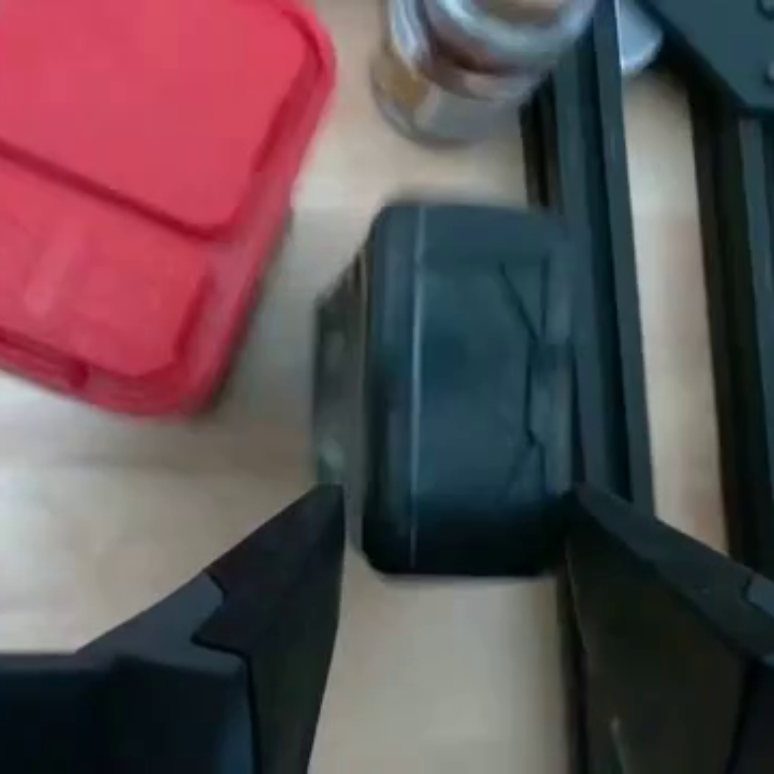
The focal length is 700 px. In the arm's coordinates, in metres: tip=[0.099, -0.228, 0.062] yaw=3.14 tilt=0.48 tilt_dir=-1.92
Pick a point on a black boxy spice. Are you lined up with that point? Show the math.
Black boxy spice: pixel (461, 388)
Where the gripper would land: (453, 506)
Gap right in the image ~ -0.002 m
Gap up in the image ~ 0.018 m
Image right, in the arm's axes = (cos(yaw), sin(yaw)) = (cos(3.14), sin(3.14)) = (-1.000, 0.002)
Image up, in the arm's axes = (-sin(yaw), cos(yaw)) = (-0.002, -1.000)
Move = gap right * image right + gap up * image up = -0.002 * (-1.000, 0.002) + 0.018 * (-0.002, -1.000) = (0.002, -0.018) m
Target = tip + move = (0.099, -0.228) + (0.002, -0.018) = (0.101, -0.246) m
Distance to move = sqrt(0.002**2 + (-0.018)**2) = 0.018 m
Lined up (within 0.02 m)? 0.018 < 0.02, so yes
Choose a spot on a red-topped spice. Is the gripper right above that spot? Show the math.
Red-topped spice: pixel (95, 205)
Where the gripper would land: (453, 506)
Gap right in the image ~ -0.052 m
Gap up in the image ~ 0.042 m
Image right, in the arm's axes = (cos(yaw), sin(yaw)) = (cos(3.14), sin(3.14)) = (-1.000, 0.002)
Image up, in the arm's axes = (-sin(yaw), cos(yaw)) = (-0.002, -1.000)
Move = gap right * image right + gap up * image up = -0.052 * (-1.000, 0.002) + 0.042 * (-0.002, -1.000) = (0.052, -0.042) m
Target = tip + move = (0.099, -0.228) + (0.052, -0.042) = (0.151, -0.270) m
Distance to move = sqrt(0.052**2 + (-0.042)**2) = 0.067 m
Lined up (within 0.02 m)? 0.067 >= 0.02, so no
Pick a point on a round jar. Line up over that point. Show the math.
Round jar: pixel (482, 67)
Where the gripper would land: (453, 506)
Gap right in the image ~ 0.016 m
Gap up in the image ~ 0.091 m
Image right, in the arm's axes = (cos(yaw), sin(yaw)) = (cos(3.14), sin(3.14)) = (-1.000, 0.002)
Image up, in the arm's axes = (-sin(yaw), cos(yaw)) = (-0.002, -1.000)
Move = gap right * image right + gap up * image up = 0.016 * (-1.000, 0.002) + 0.091 * (-0.002, -1.000) = (-0.016, -0.091) m
Target = tip + move = (0.099, -0.228) + (-0.016, -0.091) = (0.083, -0.319) m
Distance to move = sqrt((-0.016)**2 + (-0.091)**2) = 0.092 m
Already lined up (within 0.02 m)? 0.092 >= 0.02, so no
